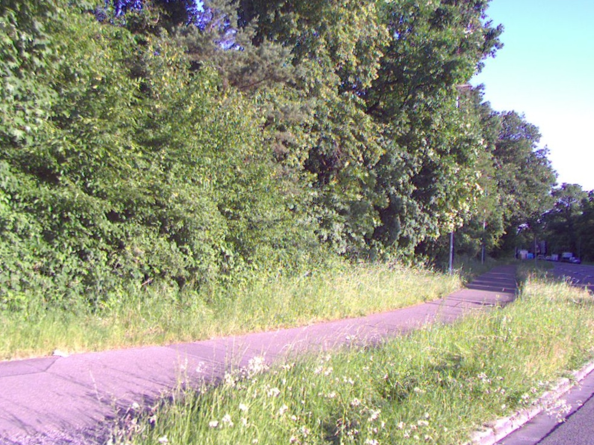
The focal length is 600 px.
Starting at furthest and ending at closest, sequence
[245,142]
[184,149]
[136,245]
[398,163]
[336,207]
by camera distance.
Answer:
[398,163] → [336,207] → [245,142] → [184,149] → [136,245]

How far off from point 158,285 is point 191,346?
2750mm

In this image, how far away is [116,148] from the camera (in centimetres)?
1046

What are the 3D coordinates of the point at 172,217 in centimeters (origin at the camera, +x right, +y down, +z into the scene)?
(-231, -8, 1089)

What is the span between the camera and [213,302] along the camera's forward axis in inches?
428

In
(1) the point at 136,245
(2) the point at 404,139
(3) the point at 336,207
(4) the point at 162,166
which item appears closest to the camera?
(1) the point at 136,245

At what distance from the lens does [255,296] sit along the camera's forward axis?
11.2 meters

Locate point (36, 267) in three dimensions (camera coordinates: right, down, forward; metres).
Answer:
(-4.42, 0.73, 9.66)

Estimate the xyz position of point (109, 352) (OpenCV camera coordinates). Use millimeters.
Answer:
(-2412, 1599, 7370)

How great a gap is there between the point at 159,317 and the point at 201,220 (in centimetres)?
200

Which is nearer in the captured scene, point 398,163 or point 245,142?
point 245,142

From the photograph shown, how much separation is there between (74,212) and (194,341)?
2667 millimetres

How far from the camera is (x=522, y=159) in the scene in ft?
265

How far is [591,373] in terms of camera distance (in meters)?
8.70

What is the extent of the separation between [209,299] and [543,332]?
5.61 metres

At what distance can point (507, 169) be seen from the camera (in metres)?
76.0

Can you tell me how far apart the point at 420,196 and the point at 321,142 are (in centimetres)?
498

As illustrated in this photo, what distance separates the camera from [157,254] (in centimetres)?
1021

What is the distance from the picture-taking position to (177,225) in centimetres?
1063

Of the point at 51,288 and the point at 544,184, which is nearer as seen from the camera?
the point at 51,288

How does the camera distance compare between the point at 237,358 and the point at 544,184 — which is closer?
the point at 237,358

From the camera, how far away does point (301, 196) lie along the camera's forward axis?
16136 millimetres

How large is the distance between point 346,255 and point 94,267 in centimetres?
903
